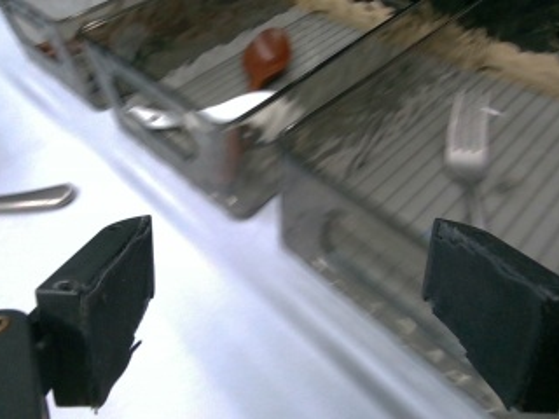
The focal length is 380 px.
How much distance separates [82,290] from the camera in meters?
0.06

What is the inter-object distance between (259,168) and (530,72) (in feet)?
0.78

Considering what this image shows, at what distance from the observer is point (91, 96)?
302mm

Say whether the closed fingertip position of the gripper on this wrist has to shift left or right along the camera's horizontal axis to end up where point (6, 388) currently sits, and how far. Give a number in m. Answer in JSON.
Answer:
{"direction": "left", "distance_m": 0.035}

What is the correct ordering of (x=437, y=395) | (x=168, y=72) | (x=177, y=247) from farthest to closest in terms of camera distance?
(x=168, y=72)
(x=177, y=247)
(x=437, y=395)

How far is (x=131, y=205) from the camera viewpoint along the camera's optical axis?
0.807 feet

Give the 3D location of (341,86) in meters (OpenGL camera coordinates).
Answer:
(0.036, 0.073, -0.228)

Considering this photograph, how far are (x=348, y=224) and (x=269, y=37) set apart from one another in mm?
229

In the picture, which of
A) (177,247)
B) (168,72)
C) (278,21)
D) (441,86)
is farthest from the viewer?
(278,21)

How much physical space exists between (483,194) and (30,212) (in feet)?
0.97

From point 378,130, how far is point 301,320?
12.8 cm

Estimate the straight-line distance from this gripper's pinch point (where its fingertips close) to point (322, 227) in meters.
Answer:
0.07

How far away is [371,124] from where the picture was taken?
0.23 m

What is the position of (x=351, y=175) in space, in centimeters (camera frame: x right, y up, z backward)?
(4.7, 2.2, -25.2)

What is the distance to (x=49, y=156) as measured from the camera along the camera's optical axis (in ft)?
0.92

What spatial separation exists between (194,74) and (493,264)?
1.023 feet

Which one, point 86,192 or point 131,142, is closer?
point 86,192

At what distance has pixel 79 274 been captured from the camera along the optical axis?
0.06 metres

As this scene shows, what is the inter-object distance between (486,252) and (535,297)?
0.01 meters

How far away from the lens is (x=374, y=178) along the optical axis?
252 mm

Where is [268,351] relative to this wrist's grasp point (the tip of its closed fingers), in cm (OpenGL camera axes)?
(-0.6, -6.3, -7.3)

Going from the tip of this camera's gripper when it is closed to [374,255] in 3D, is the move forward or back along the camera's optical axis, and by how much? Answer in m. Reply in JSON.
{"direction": "forward", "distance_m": 0.045}

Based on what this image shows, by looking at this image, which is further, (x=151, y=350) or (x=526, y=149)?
(x=526, y=149)

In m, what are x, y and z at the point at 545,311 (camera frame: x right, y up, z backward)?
(0.044, -0.017, -0.065)

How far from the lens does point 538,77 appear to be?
30.3cm

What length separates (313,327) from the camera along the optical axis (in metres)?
0.19

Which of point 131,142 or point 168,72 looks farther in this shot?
point 168,72
